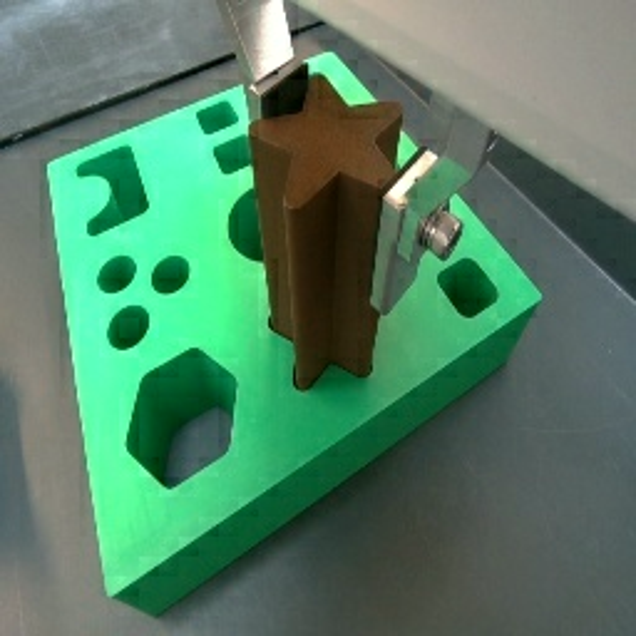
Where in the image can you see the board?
(324, 460)
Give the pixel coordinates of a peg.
(319, 249)
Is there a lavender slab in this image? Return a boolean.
False
